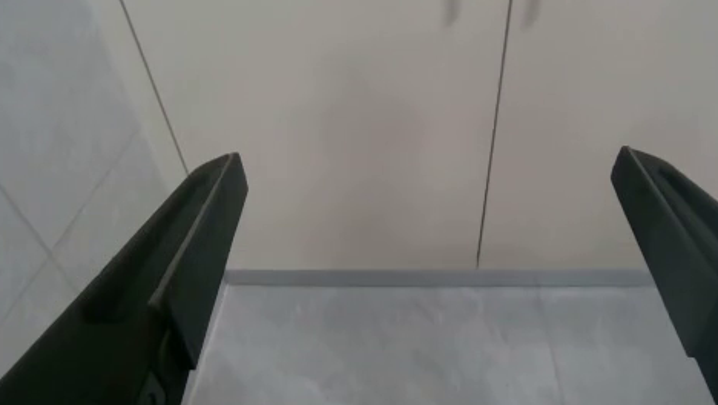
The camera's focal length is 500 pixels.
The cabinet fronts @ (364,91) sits 60cm from the camera.
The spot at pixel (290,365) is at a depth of 84cm.
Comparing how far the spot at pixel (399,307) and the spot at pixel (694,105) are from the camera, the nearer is the spot at pixel (694,105).
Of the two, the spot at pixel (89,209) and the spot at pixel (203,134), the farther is the spot at pixel (203,134).
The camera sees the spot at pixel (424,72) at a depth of 58cm.
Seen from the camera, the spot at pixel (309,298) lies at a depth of 93cm.
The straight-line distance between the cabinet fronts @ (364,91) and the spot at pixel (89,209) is 33cm.
